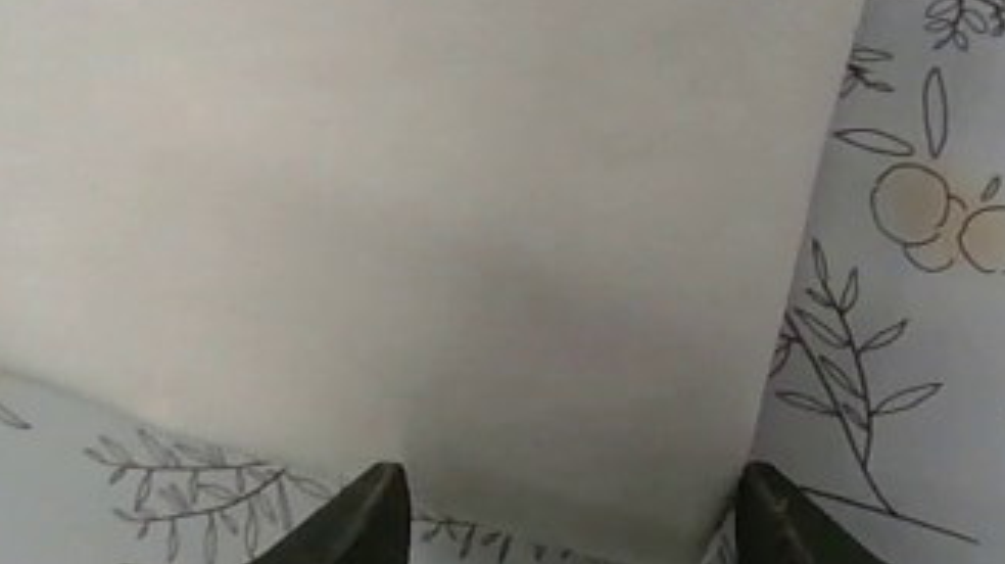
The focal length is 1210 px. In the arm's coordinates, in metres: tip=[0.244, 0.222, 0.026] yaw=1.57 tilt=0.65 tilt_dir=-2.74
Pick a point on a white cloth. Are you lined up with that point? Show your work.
White cloth: at (277, 19)
Spot straight below the gripper: (587, 469)
Offset right in the picture ≈ -0.037 m
Offset up in the picture ≈ 0.056 m
Picture right, in the arm's axes = (cos(yaw), sin(yaw)) = (cos(1.57), sin(1.57)) = (0.001, 1.000)
Picture up, in the arm's axes = (-sin(yaw), cos(yaw)) = (-1.000, 0.001)
Move = offset right · picture right + offset up · picture up = -0.037 · (0.001, 1.000) + 0.056 · (-1.000, 0.001) = (-0.056, -0.037) m
Target = tip + move = (0.244, 0.222) + (-0.056, -0.037) = (0.188, 0.185) m
Length of the move = √((-0.056)² + (-0.037)²) = 0.067 m
Lined up (within 0.02 m)? 0.067 ≥ 0.02, so no
